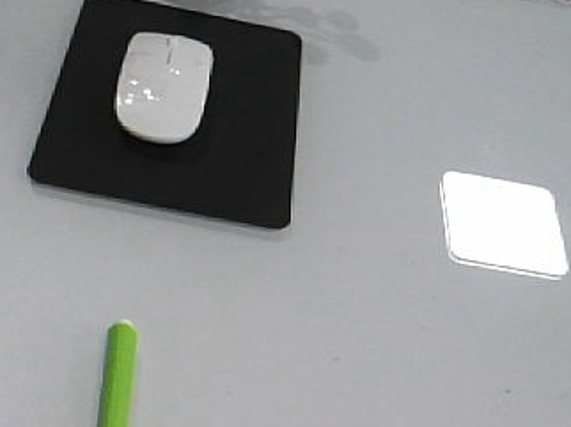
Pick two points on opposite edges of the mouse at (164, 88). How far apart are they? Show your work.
Physical span: about 5.8 cm
Edge pixels: (117, 81), (207, 95)
Span in the image = sqrt((207 - 117)^2 + (95 - 81)^2) = 91 px
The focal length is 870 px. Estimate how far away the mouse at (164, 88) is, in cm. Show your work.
Depth = focal length * physical span / span in the image = 870 * 5.8 / 91 = 55.5 cm
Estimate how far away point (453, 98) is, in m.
0.643
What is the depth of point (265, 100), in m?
0.605
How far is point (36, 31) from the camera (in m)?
0.615
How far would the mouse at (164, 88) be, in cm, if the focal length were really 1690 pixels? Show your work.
Depth = focal length * physical span / span in the image = 1690 * 5.8 / 91 = 107.7 cm
